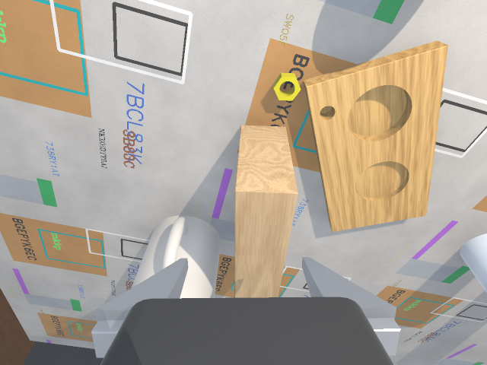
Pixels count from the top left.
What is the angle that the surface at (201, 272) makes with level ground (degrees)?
90

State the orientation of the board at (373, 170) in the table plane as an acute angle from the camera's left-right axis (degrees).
72

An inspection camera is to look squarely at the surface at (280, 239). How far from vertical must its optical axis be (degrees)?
0

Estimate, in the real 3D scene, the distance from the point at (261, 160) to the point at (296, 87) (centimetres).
6

